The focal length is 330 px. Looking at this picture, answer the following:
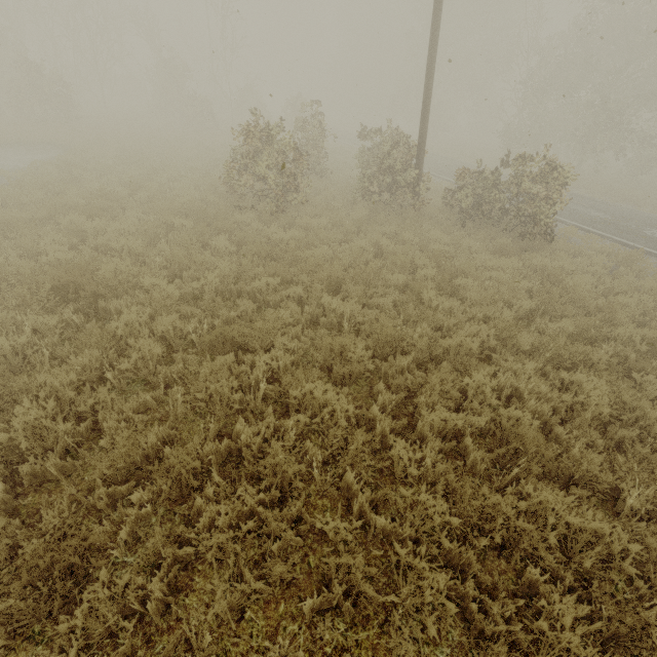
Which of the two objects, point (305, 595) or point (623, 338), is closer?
point (305, 595)

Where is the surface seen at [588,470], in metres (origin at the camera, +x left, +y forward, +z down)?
(-3.15, 3.98, 1.72)

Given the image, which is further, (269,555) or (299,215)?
(299,215)

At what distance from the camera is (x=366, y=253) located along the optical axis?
29.9 feet

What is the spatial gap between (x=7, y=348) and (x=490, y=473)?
261 inches

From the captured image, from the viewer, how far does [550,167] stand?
9.81 m

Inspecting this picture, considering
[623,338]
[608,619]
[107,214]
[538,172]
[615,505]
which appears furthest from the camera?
[538,172]

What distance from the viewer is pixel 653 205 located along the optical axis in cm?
1838

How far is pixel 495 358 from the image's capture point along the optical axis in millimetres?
5871

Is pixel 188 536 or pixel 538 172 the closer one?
pixel 188 536

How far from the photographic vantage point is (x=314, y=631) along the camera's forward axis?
278 cm

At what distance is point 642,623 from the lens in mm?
2611

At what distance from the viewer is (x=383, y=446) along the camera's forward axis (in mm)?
4348

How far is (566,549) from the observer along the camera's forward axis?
3516mm

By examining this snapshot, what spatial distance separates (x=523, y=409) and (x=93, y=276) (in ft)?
24.5

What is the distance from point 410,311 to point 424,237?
482cm

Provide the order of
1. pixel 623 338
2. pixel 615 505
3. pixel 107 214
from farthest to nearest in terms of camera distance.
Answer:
pixel 107 214
pixel 623 338
pixel 615 505

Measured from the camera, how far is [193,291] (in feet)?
22.6

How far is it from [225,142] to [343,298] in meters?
19.9

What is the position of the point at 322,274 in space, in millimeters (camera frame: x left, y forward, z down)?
(119, 6910, -1134)

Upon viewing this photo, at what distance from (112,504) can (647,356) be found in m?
8.85
